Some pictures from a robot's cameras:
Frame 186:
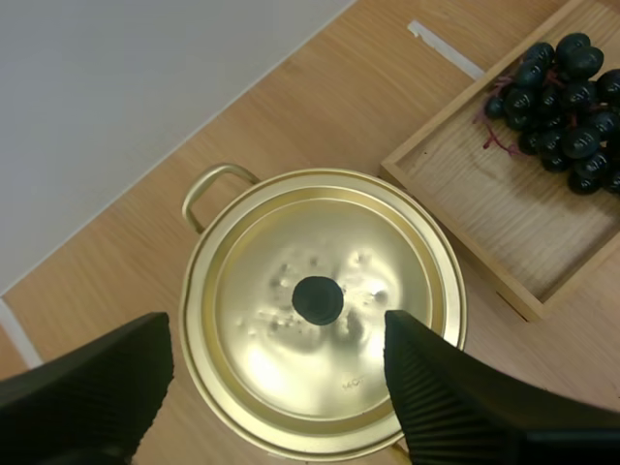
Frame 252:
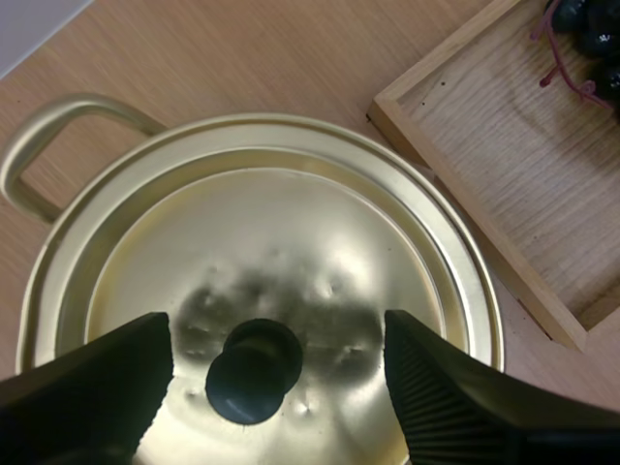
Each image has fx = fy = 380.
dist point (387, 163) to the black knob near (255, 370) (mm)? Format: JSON {"answer_mm": 81}
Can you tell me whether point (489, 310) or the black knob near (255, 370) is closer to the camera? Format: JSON {"answer": "black knob near (255, 370)"}
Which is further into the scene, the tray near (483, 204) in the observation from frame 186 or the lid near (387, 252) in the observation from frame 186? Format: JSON {"answer": "tray"}
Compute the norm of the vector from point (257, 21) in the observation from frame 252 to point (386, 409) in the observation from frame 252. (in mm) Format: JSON {"answer_mm": 203}
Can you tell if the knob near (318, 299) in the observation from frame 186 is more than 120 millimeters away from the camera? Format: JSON {"answer": true}
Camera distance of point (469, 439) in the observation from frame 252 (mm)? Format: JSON {"answer_mm": 63}
